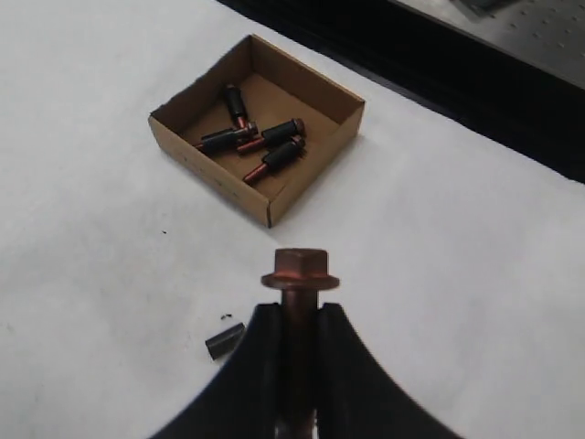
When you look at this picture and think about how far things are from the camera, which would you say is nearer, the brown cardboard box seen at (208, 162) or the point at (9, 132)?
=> brown cardboard box seen at (208, 162)
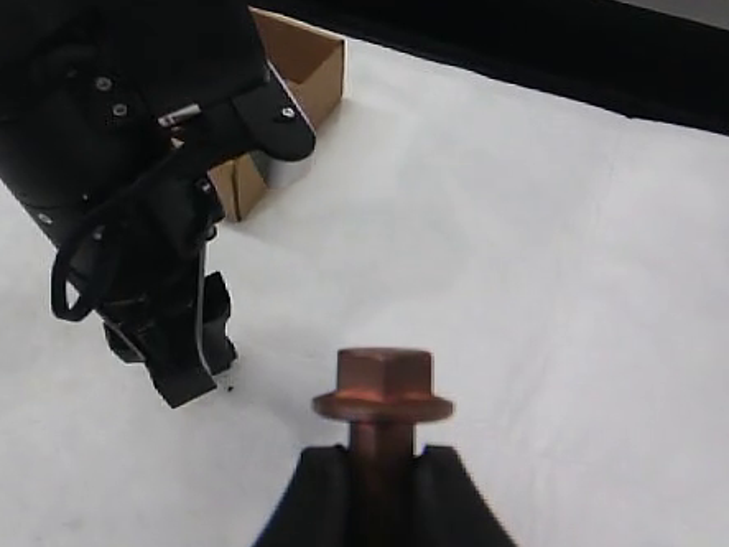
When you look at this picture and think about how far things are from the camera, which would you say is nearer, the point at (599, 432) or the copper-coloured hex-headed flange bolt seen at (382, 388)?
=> copper-coloured hex-headed flange bolt seen at (382, 388)
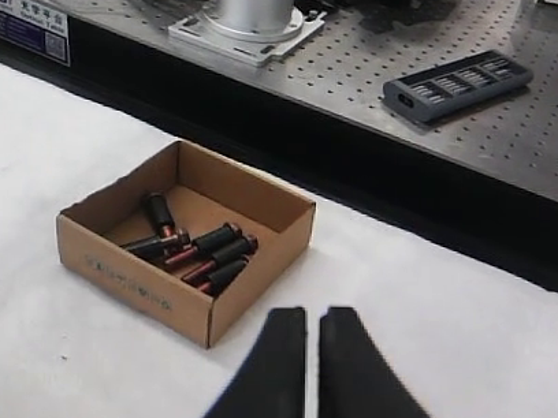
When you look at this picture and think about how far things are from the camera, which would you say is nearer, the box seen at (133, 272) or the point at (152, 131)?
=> box seen at (133, 272)
